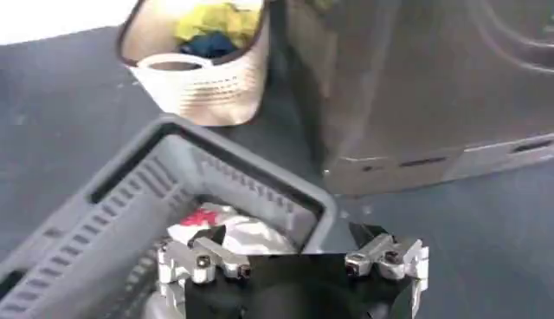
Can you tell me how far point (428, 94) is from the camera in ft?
1.181

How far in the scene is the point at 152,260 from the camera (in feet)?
1.729

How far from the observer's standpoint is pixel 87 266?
408mm

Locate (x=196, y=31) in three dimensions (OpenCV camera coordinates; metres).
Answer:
(-0.200, -0.322, 0.696)

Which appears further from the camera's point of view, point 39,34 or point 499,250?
point 39,34

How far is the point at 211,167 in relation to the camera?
439 millimetres

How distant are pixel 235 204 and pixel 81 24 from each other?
989 millimetres

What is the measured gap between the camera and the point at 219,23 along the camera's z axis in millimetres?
693

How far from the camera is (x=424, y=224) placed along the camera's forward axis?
0.557m

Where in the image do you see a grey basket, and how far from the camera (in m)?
[216, 182], 0.475 m

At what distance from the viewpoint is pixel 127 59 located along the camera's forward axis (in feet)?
1.674

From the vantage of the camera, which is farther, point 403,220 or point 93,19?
point 93,19

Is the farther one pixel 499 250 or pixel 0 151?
pixel 0 151

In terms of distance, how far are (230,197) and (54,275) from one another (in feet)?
0.844

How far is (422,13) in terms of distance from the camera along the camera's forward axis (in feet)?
0.856

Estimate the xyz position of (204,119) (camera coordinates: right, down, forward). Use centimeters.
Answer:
(-16.2, -9.8, 63.5)

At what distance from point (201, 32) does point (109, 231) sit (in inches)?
19.88

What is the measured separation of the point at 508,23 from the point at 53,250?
559 mm
